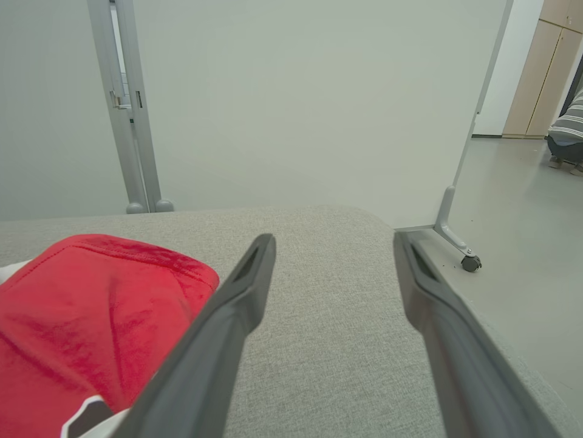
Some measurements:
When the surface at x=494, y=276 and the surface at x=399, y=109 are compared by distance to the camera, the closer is the surface at x=399, y=109.
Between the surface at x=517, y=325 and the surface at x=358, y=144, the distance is 0.736 meters.
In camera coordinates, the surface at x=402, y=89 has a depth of 0.798 meters.
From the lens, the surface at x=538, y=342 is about 0.789 meters away.
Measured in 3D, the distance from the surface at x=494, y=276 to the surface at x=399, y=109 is 0.744 meters.
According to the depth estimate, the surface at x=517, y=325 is 0.845 meters from the camera.
